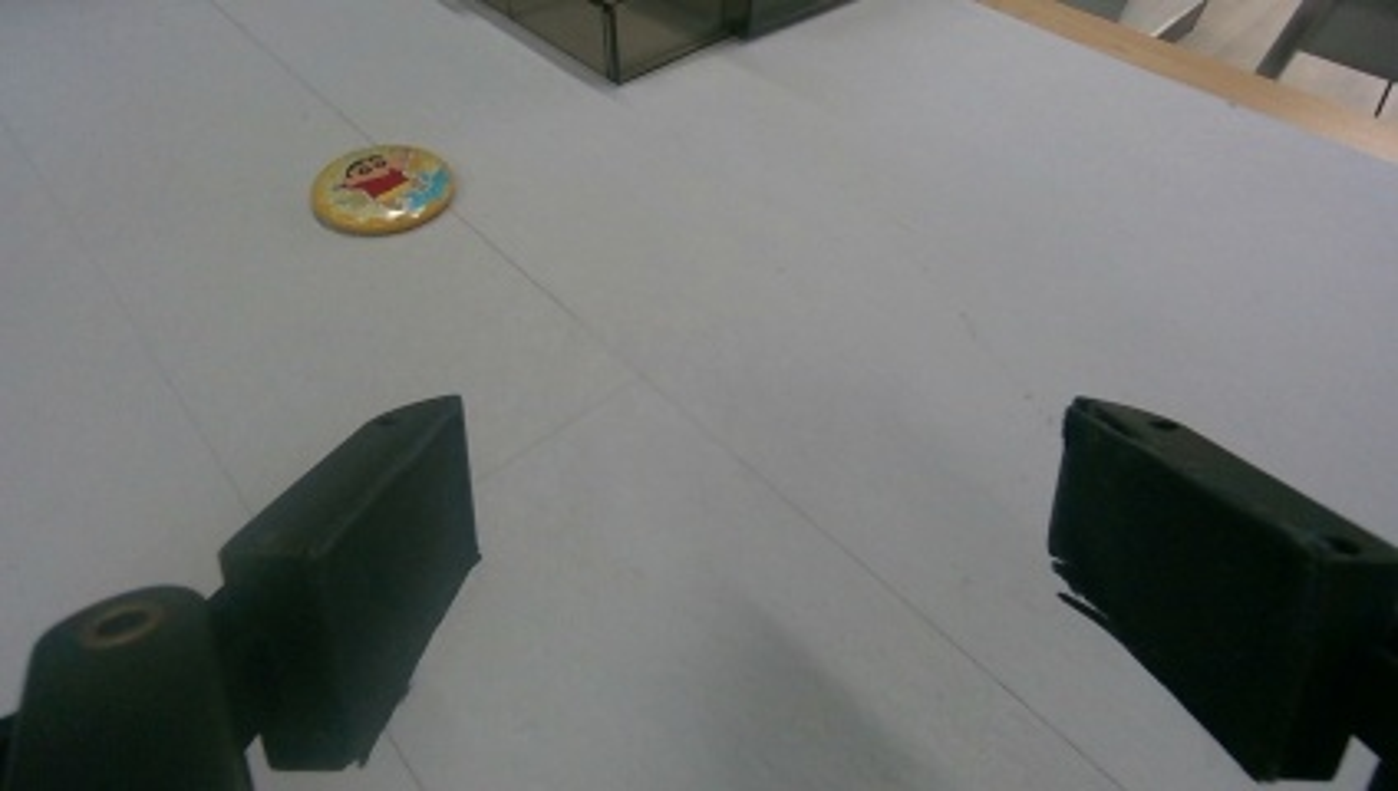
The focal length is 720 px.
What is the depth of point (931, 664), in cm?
14.7
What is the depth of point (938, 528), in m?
0.167
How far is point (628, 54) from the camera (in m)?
0.283
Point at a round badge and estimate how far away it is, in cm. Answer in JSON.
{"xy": [387, 189], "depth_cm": 22.8}
